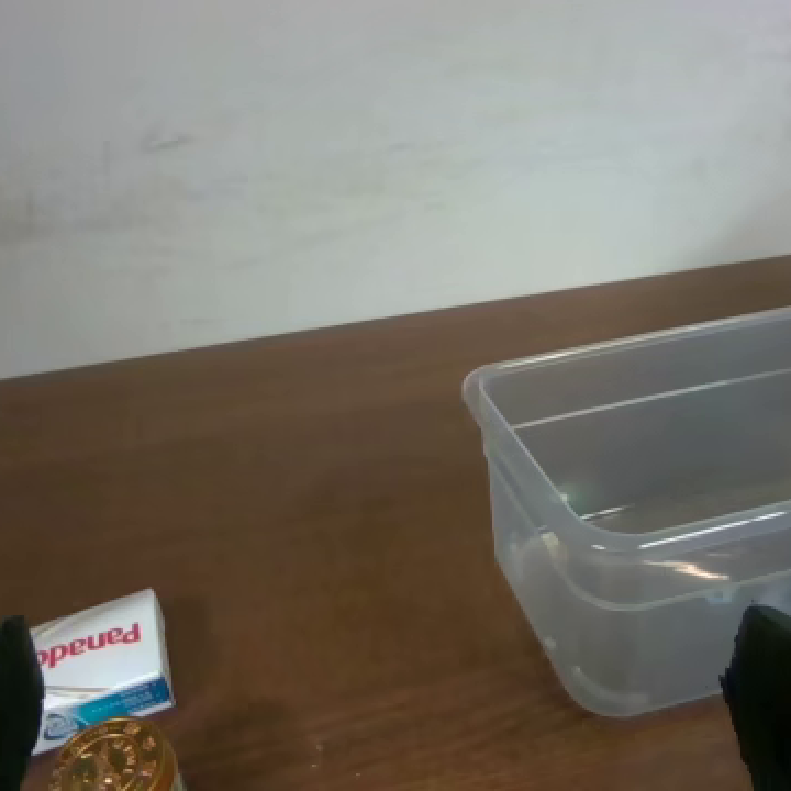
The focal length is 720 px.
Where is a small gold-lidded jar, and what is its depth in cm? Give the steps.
Position in the image: (117, 756)
Opposite edges: (60, 754), (174, 754)
Size in pixels = 174 − 60 = 114 px
Actual size ≈ 3.7 cm
Distance = focal length × actual size ÷ size in pixels = 720 × 3.7 ÷ 114 = 23.4 cm
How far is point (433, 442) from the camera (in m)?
0.457
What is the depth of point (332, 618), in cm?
33.4
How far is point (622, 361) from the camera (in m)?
0.325
